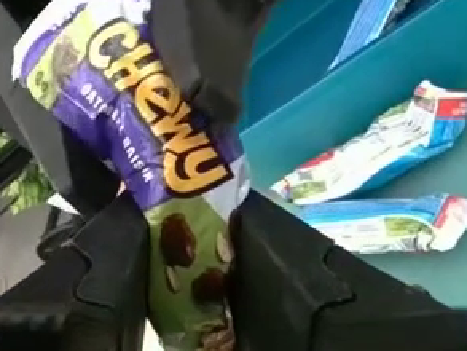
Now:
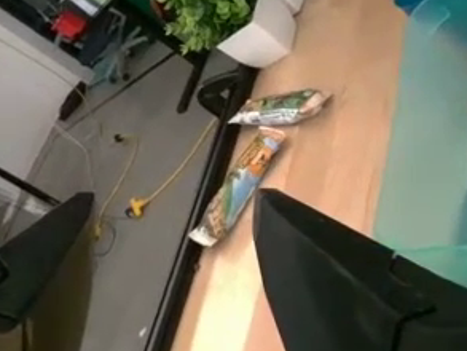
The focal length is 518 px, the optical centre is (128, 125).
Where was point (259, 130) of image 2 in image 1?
hidden
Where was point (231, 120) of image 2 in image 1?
hidden
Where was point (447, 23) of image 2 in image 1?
hidden
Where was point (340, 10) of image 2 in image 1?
hidden
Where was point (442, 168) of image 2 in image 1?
hidden
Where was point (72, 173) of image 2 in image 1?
out of view
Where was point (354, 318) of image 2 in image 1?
on the gripper
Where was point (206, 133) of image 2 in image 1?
hidden
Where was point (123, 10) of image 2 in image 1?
out of view
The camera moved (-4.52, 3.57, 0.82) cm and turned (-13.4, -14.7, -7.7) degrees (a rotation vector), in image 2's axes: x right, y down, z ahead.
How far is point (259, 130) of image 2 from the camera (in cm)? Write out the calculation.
In image 1: hidden, so can't triangulate
Depth ~ 55.3 cm
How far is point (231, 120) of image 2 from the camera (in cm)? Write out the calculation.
In image 1: hidden, so can't triangulate
Depth ~ 60.0 cm
